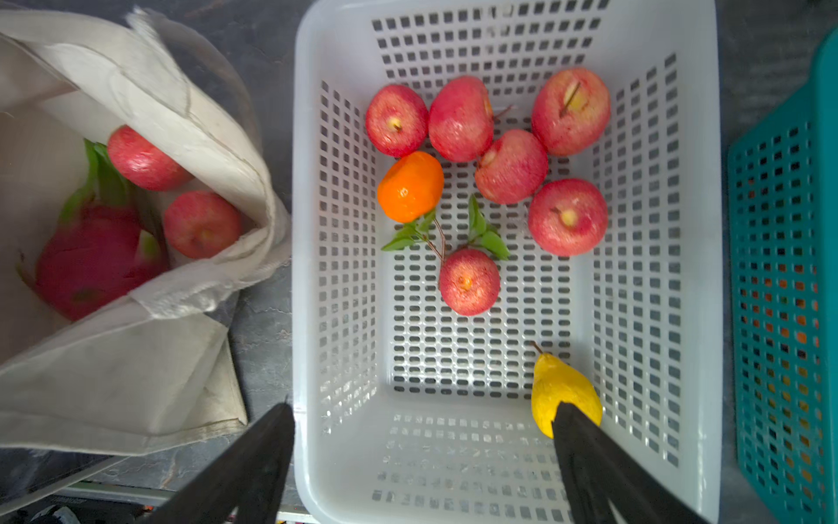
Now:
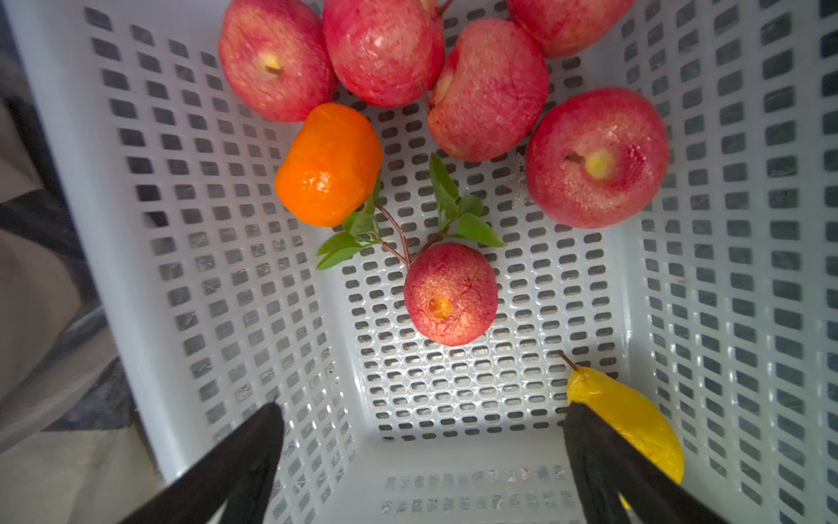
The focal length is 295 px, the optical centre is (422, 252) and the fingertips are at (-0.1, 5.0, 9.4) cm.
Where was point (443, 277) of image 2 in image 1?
[470, 264]
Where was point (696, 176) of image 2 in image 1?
[621, 236]
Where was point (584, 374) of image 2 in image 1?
[547, 356]
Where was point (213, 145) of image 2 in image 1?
[349, 158]
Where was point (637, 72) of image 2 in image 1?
[598, 174]
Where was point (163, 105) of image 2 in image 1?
[336, 132]
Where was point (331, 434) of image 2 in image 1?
[366, 366]
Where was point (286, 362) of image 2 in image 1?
[354, 302]
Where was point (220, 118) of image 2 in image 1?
[355, 144]
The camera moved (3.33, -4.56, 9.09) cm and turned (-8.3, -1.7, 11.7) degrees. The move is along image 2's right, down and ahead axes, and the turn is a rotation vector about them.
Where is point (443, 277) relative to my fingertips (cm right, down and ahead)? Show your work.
Same point in image 1: (470, 264)
Lens distortion: small
With the camera's turn undone = (470, 264) rotated by (8.3, 1.7, -11.7) degrees = (476, 210)
Shift in y = 210 - 277 = -67 px
Pixels from centre = 210 - 252 = -42 px
Depth = (focal length × move down - pixels from centre × move ahead) / shift = (295 × (-4.56) - (-42) × 9.09) / (-67) = (-1345.2 - (-381.78)) / (-67) = -963.42 / (-67) = 14.4 cm
Right of the camera = (x - centre x) × depth / focal length = (443 - 422) × 14.4 / 295 = 1.0 cm
Down from the camera = (y - centre y) × depth / focal length = (277 - 252) × 14.4 / 295 = 1.2 cm
Offset = (right, down, depth) - fingertips = (1.0, 1.2, 14.4) - (-0.1, 5.0, 9.4) = (1.1, -3.8, 5.0) cm
Is that point where the fingertips would close? no
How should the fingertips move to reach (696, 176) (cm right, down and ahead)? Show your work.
Same point in image 1: (621, 236)
Lens distortion: small
With the camera's turn undone = (621, 236) rotated by (8.3, 1.7, -11.7) degrees = (628, 149)
Shift in x = 628 - 696 = -68 px
Pixels from centre = 628 - 422 = 206 px
Depth = (focal length × move right - pixels from centre × move ahead) / shift = (295 × 3.33 - 206 × 9.09) / (-68) = (982.35 - 1872.54) / (-68) = -890.19 / (-68) = 13.1 cm
Right of the camera ≈ 12.2 cm
Down from the camera ≈ -3.2 cm
Offset = (right, down, depth) - fingertips = (12.2, -3.2, 13.1) - (-0.1, 5.0, 9.4) = (12.3, -8.2, 3.7) cm
Is that point where the fingertips would close? no
